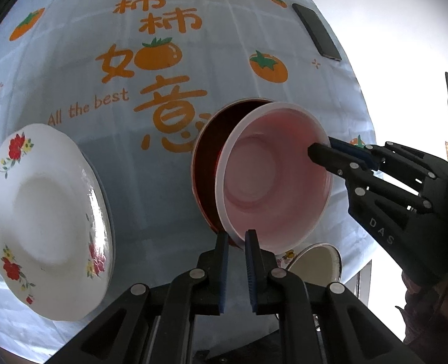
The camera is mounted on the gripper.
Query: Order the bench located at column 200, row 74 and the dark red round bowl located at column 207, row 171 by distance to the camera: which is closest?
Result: the dark red round bowl
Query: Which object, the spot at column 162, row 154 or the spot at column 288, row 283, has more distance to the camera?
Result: the spot at column 162, row 154
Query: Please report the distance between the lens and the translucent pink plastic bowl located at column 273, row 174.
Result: 7.1 inches
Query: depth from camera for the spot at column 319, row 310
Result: 2.3 inches
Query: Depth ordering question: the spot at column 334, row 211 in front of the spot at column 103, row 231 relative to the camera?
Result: no
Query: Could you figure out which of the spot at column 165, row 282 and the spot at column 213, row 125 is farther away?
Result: the spot at column 165, row 282
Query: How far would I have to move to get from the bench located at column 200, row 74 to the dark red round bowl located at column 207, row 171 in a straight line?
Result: 5.2 inches
